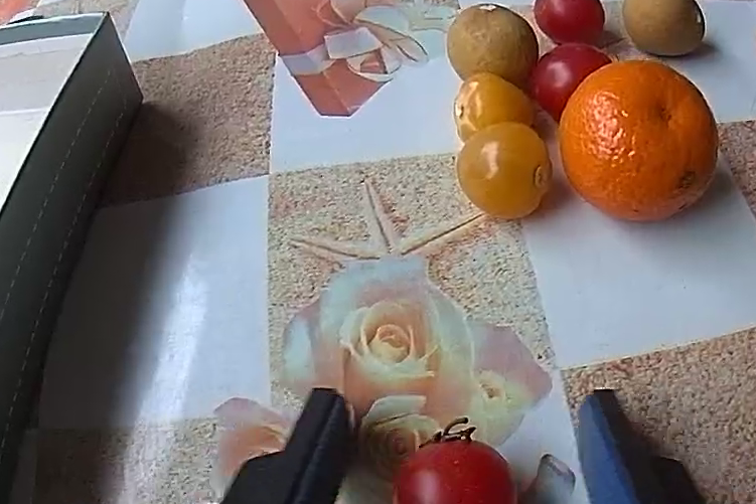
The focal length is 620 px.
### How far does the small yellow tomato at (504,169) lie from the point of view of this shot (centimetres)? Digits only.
14.3

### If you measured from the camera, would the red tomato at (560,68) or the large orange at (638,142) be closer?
large orange

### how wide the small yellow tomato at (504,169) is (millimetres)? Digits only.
23

